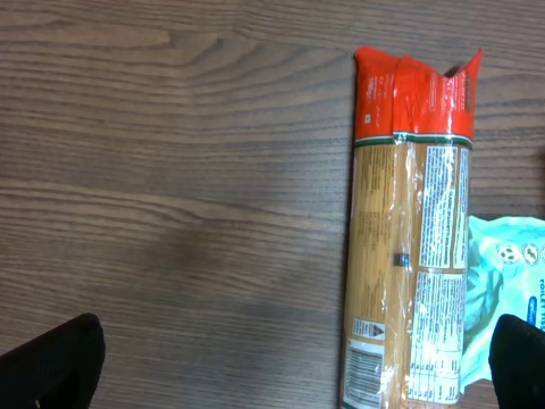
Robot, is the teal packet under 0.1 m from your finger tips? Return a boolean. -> false
